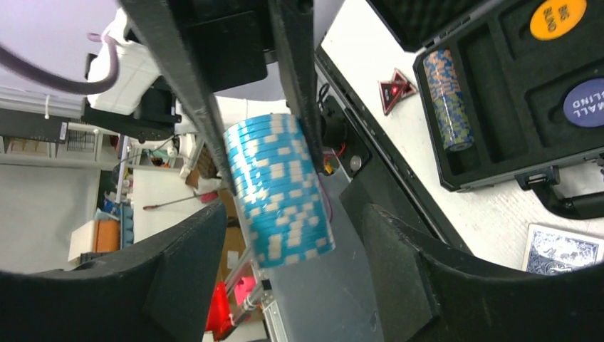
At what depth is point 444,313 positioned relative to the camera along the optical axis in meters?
0.066

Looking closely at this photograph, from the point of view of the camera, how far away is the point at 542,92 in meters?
0.331

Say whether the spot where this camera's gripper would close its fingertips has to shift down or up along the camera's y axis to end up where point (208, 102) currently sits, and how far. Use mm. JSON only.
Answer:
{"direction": "up", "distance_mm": 51}

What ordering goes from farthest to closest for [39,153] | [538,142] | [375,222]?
1. [39,153]
2. [538,142]
3. [375,222]

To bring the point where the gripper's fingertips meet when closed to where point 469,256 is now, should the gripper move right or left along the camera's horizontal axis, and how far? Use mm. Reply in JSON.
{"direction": "right", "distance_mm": 49}

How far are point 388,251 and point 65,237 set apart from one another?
3.108m

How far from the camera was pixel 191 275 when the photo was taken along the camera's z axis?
0.328 ft

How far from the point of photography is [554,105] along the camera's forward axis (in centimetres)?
32.4

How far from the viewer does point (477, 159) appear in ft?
1.277

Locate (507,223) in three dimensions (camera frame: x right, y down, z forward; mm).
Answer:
(263, 67, 388)

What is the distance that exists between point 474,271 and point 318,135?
0.103m

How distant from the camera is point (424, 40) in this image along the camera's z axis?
0.448m

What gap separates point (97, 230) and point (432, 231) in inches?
102.31

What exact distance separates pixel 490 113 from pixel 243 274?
2.804 ft

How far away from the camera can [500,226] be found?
394 millimetres

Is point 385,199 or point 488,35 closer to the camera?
point 488,35

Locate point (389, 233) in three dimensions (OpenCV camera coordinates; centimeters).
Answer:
(3.1, 2.1, 10.5)

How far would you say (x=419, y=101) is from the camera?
0.510m

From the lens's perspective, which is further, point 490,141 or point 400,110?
point 400,110

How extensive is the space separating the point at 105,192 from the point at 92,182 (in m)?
0.157

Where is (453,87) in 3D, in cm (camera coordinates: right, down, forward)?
(20.0, -10.8, 39.9)

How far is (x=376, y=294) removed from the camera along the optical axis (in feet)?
0.398

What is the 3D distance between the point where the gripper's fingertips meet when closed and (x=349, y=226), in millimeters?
491

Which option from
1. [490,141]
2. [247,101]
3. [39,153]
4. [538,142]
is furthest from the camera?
[39,153]

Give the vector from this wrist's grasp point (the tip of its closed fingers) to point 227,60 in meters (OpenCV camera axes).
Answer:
(-0.040, -0.084, 0.035)

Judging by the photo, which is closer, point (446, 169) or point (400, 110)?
point (446, 169)

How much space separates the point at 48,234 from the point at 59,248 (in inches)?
5.67
